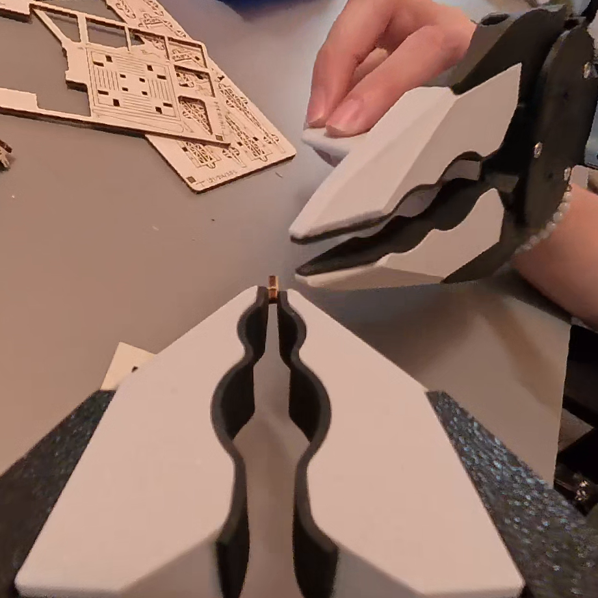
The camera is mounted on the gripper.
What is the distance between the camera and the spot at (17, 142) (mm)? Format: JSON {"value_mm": 252}
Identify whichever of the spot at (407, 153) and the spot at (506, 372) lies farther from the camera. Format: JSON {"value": "spot at (506, 372)"}
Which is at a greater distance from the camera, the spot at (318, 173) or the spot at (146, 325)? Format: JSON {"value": "spot at (318, 173)"}
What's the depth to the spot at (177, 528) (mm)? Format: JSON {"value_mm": 68}
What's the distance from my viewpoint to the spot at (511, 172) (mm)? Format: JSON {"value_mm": 213}
